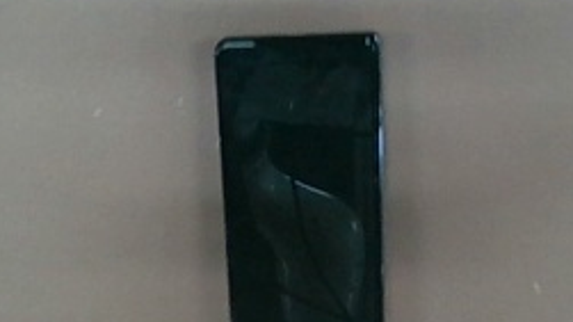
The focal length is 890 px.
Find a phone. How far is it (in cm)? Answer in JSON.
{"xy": [300, 202], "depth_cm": 39.3}
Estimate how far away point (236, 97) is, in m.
0.381
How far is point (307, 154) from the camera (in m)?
0.387
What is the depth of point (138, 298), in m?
0.417
